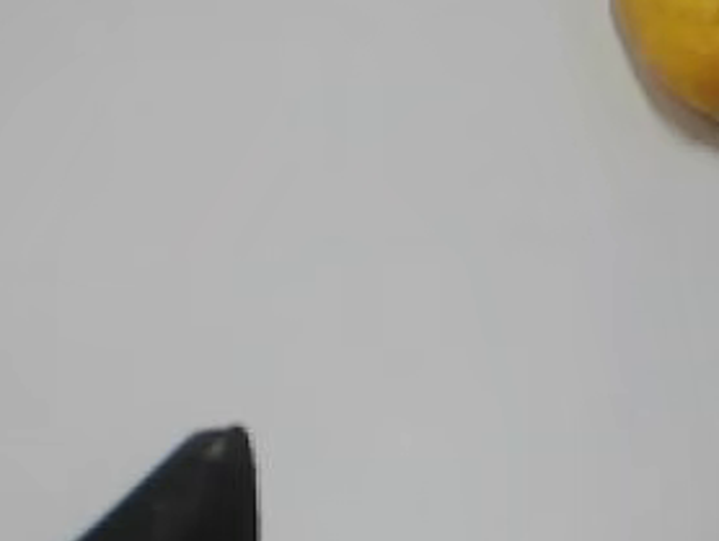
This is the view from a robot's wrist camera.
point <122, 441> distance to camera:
16 in
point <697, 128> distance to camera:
18 in
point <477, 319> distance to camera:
16 in
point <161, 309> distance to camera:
17 in
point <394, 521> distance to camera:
15 in
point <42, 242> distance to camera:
18 in
